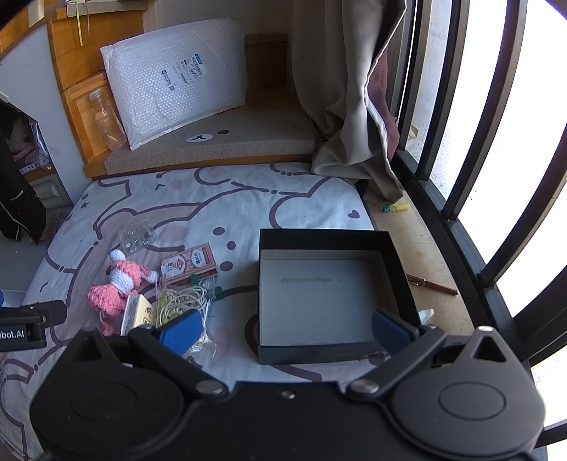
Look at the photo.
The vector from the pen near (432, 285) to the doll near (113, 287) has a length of 55 cm.
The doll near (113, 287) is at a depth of 32 cm.
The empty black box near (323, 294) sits 38 cm from the camera.
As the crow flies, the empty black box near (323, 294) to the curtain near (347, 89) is 40 cm.
